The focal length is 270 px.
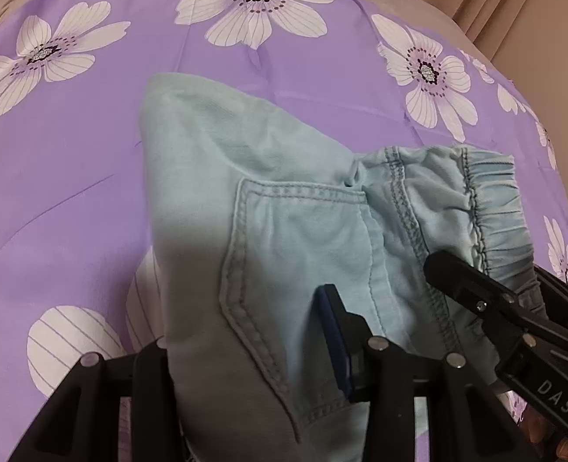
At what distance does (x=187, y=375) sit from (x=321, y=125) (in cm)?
21.2

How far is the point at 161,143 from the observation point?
0.082 m

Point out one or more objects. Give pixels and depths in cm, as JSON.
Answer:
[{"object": "purple flowered bedspread", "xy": [56, 202], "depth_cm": 12.7}, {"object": "light blue denim pants", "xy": [276, 245], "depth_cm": 10.6}]

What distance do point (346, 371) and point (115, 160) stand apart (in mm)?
180

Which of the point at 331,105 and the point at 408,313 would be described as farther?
the point at 331,105

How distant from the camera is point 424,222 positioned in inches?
4.76

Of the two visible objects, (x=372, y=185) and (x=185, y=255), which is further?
(x=372, y=185)

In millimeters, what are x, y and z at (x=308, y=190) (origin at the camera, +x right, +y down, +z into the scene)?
(11, -18, 117)

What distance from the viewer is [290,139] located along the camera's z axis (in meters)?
0.118

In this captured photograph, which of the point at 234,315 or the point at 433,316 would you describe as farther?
the point at 433,316

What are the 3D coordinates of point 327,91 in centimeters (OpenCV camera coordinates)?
(4.6, -14.3, 24.8)

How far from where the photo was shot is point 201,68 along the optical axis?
0.224 metres

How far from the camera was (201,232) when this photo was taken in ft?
0.256

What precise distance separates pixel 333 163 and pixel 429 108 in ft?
0.947

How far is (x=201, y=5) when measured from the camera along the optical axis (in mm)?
259

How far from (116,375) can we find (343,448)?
0.349ft

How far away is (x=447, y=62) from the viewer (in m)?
0.344

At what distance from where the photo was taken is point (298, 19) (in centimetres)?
28.2
